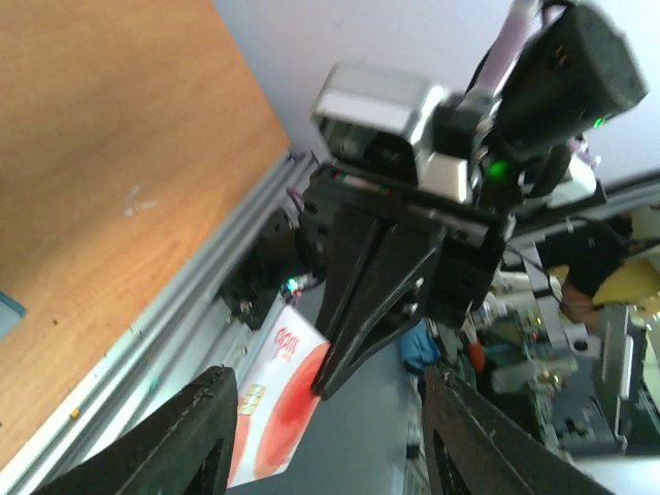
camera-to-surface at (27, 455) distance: 9.9 inches.
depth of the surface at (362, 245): 7.0 inches.
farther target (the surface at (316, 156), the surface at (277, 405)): The surface at (316, 156).
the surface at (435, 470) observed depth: 3.4 inches.
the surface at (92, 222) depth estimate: 13.2 inches.
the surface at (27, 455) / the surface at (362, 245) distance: 10.0 inches.
